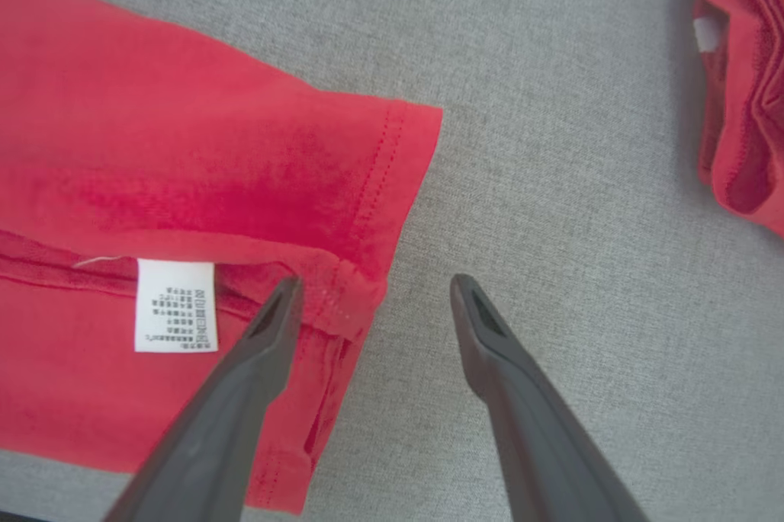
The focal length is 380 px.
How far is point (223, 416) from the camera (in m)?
0.067
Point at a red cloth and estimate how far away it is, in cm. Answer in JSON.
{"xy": [108, 138], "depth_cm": 11.4}
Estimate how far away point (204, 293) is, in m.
0.125
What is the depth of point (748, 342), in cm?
18.0
